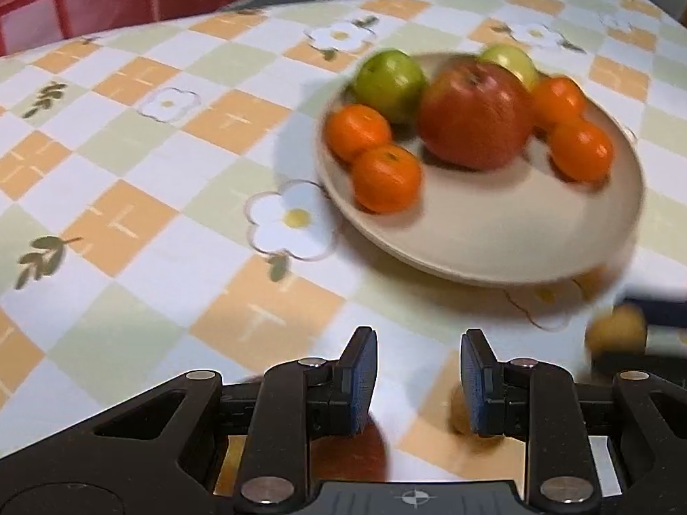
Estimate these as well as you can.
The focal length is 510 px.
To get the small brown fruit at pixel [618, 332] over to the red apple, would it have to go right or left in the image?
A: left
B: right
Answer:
A
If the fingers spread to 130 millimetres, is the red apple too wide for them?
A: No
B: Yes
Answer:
A
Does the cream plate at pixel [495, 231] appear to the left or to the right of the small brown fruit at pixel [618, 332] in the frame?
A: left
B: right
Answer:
A
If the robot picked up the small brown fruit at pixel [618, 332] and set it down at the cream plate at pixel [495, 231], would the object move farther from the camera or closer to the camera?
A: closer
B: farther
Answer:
B
